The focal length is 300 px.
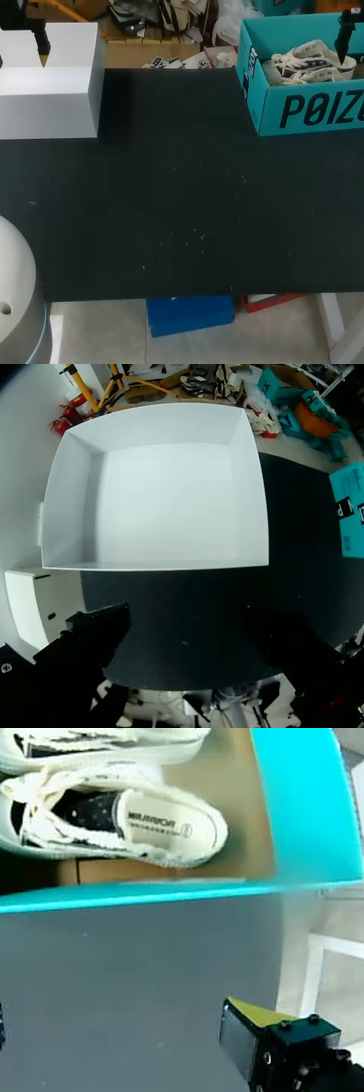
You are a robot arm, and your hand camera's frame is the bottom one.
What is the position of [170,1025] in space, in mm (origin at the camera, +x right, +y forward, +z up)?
(-10, 365, -148)

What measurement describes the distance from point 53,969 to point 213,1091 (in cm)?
29.3

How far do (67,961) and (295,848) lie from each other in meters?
0.30

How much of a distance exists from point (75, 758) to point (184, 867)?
0.573 ft

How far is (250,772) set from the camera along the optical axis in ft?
1.19

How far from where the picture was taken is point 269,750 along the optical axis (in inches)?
13.12

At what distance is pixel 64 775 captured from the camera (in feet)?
0.79

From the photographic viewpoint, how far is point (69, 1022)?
13.17 inches

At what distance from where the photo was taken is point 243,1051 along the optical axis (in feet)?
0.33

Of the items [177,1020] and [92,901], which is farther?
[177,1020]

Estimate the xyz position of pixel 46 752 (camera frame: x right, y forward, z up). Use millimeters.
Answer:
(-139, 266, 171)

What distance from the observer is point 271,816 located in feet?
1.19

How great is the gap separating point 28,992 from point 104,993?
0.09 meters

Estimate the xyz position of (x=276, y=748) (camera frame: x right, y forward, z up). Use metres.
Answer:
(0.127, 0.319, 0.193)

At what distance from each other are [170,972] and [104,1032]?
11.3cm

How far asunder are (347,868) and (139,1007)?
28.1 centimetres

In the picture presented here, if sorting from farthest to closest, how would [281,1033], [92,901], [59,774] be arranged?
1. [59,774]
2. [92,901]
3. [281,1033]

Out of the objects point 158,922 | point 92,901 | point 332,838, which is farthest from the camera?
point 158,922

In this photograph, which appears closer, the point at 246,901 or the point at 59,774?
the point at 59,774

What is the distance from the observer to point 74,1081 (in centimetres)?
33.9

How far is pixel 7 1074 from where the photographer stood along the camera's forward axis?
0.32 metres

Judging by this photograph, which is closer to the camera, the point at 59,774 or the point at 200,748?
the point at 59,774

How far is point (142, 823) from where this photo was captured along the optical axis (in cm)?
30.2
